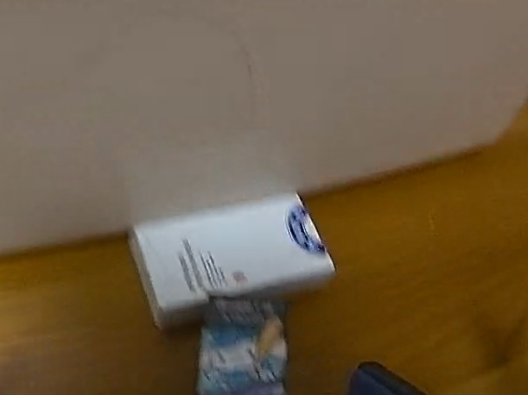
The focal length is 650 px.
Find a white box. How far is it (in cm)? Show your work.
Location: (264, 247)
Opposite edges: (142, 278), (318, 233)
Apparent size = √((318 − 142)² + (278 − 233)²) = 182 px
Actual size ≈ 6.1 cm
Distance from the camera = focal length × actual size / apparent size = 650 × 6.1 / 182 = 21.8 cm
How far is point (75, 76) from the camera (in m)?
0.15
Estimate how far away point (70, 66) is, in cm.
14.2
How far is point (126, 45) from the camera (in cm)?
14.1
